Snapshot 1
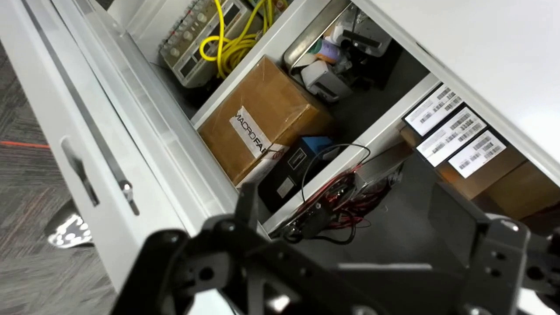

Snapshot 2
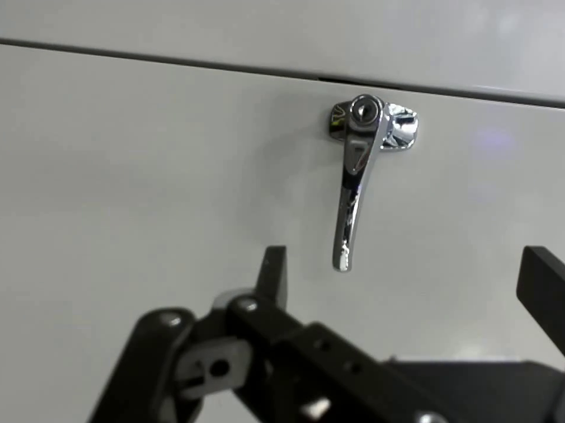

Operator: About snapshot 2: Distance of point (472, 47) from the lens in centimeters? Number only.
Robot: 27.0
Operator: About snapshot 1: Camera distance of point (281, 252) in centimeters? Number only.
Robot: 9.3
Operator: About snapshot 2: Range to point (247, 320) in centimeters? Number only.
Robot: 10.9
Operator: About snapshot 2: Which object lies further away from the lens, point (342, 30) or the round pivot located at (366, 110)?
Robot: point (342, 30)
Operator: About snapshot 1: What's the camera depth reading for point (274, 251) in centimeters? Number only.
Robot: 9.3
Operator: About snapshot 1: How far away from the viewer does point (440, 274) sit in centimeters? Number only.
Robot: 9.3
